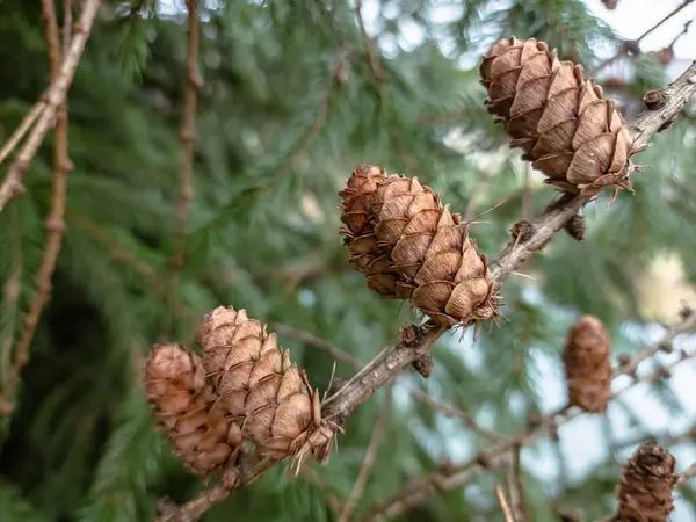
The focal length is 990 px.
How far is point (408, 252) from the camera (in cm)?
15.6
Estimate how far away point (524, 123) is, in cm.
16.6
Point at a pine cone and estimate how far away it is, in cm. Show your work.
Pixel: (557, 116)
Edge pixels: (492, 46), (623, 187)
Size in the image = sqrt((623 - 492)**2 + (187 - 46)**2) = 192 px
Real size ~ 3.2 cm
Distance from the camera = focal length * real size / size in the image = 990 * 3.2 / 192 = 16.5 cm
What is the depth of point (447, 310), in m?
0.156
